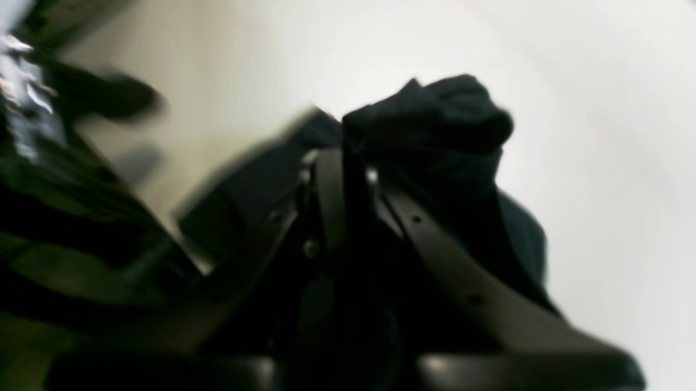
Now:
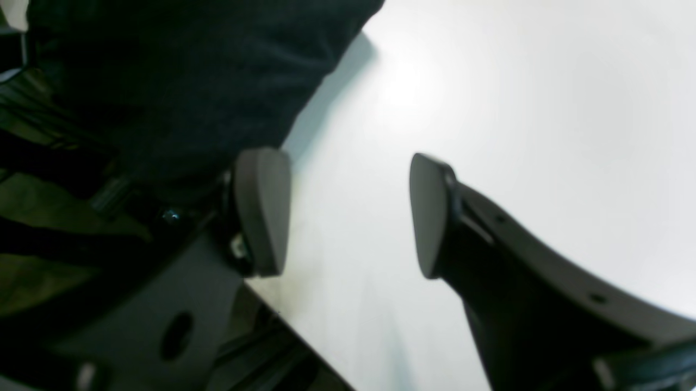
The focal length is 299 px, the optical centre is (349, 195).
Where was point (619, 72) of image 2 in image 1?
[626, 226]
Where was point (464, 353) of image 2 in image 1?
out of view
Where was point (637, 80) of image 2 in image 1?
[642, 233]
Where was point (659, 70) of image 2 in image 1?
[659, 225]
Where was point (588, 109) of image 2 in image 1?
[603, 258]
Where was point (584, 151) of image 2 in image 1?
[604, 297]
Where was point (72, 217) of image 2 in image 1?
[99, 285]
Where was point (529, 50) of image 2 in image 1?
[548, 204]
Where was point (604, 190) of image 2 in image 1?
[626, 335]
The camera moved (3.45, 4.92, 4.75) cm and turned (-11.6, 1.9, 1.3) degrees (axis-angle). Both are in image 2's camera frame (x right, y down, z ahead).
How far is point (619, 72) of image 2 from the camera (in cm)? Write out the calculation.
Same point in image 1: (626, 226)
Lens distortion: small
Without the rotation = (626, 226) rotated by (11.6, -1.9, -1.3) degrees = (609, 159)
Parallax in y = 159 − 72 = 87 px
Pixels from centre = 159 − 195 = -36 px
Depth = (focal length × move down − pixels from centre × move ahead) ÷ parallax = (299 × 4.92 − (-36) × 4.75) ÷ 87 = (1471.08 − (-171)) ÷ 87 = 1642.08 ÷ 87 = 18.9 cm
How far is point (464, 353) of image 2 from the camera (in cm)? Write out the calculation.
Same point in image 1: out of view, so can't triangulate
Estimated depth ≈ 15.3 cm
